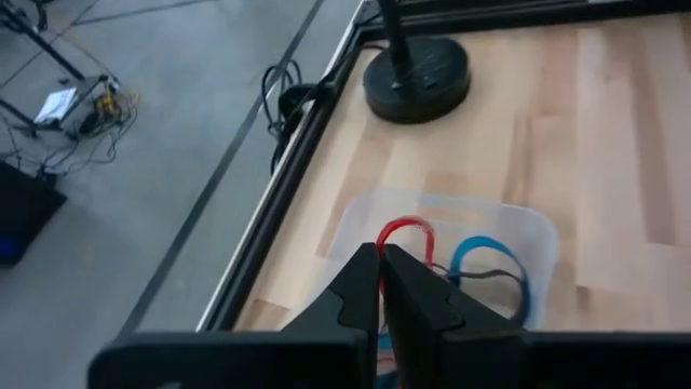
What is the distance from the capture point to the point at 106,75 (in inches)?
105.89

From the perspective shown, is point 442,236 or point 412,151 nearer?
point 442,236

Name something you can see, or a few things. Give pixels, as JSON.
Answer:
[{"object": "red rubber band", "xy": [407, 231]}]

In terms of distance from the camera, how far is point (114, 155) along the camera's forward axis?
2263 mm

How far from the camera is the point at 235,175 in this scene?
5.870ft

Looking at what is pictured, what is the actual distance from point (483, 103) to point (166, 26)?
3610 mm

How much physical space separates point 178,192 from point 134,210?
0.938ft

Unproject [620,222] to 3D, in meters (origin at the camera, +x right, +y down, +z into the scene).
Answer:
(0.213, 0.019, 0.271)

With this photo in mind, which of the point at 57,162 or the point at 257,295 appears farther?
the point at 57,162

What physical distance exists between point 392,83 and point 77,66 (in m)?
3.662

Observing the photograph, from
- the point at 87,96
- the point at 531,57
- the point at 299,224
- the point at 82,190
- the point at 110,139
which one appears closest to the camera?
the point at 299,224

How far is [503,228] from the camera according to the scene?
0.975 feet

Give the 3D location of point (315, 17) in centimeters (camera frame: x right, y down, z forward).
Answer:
(-22.8, -125.1, 241.9)

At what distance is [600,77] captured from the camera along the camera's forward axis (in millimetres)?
350

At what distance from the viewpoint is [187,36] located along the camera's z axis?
2.906 m

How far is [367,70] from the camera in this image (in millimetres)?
436

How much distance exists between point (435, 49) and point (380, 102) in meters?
0.098

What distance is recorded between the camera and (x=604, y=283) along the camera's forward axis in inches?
9.88
